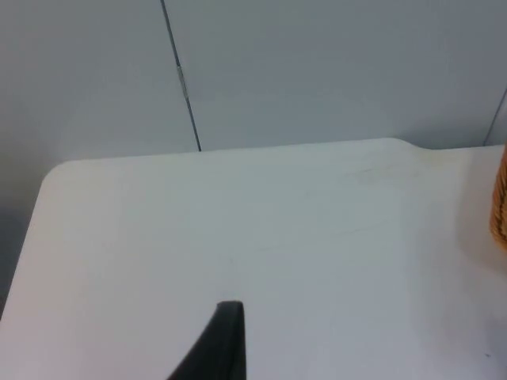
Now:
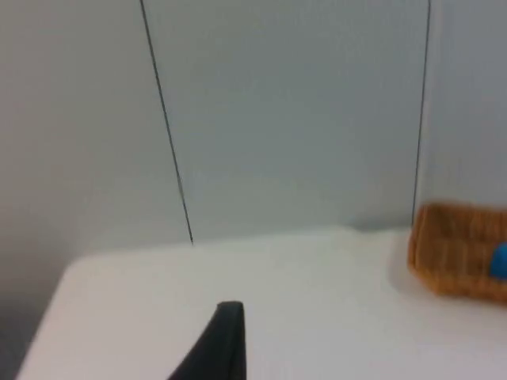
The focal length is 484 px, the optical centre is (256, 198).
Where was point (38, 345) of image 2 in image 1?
[14, 291]
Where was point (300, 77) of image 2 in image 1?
out of view
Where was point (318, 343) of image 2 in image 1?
[361, 320]
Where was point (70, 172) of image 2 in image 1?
[30, 61]
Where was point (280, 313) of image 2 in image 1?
[314, 269]
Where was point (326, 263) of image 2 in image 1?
[375, 193]
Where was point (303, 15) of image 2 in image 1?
out of view
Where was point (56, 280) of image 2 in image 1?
[37, 182]
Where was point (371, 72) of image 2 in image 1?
out of view
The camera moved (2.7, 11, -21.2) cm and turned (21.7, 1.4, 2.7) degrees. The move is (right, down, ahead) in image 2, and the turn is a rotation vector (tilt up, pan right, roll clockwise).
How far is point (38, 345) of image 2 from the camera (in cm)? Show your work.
Same point in image 1: (14, 291)
Lens distortion: small
Without the rotation = (14, 291) rotated by (-21.7, -1.4, -2.7) degrees = (-34, 525)
Disparity in y = 525 - 345 = 180 px
Pixels from centre = 525 - 198 = 327 px
Depth = (focal length * move down - pixels from centre * move ahead) / disparity = (484 * 11 - 327 * (-21.2)) / 180 = (5324 - (-6932.4)) / 180 = 12256.4 / 180 = 68.1 cm
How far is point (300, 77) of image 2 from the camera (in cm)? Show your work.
Same point in image 1: out of view, so can't triangulate
Depth by eye ~ 71.9 cm
